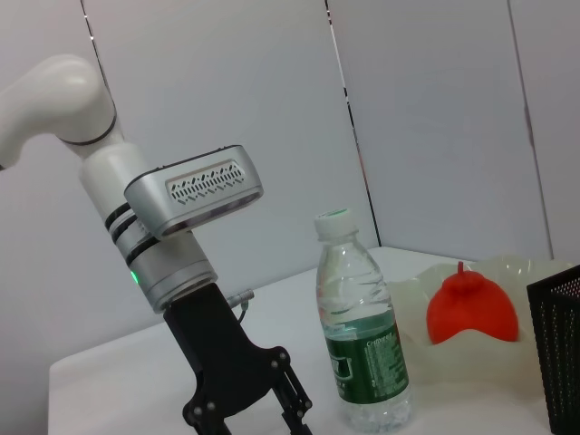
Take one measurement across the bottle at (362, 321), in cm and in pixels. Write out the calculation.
True size ~ 5.8 cm
Opposite edges: (323, 330), (394, 314)
Size in pixels = sqrt((394 - 323)**2 + (330 - 314)**2) = 73 px
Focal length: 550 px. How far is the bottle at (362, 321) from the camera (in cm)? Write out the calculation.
Distance = focal length * true size / size in pixels = 550 * 5.8 / 73 = 43.7 cm
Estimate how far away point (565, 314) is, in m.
0.346
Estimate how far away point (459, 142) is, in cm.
77.6
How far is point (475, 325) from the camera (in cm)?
50.9
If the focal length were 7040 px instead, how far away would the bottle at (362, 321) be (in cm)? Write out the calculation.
Distance = focal length * true size / size in pixels = 7040 * 5.8 / 73 = 559.3 cm
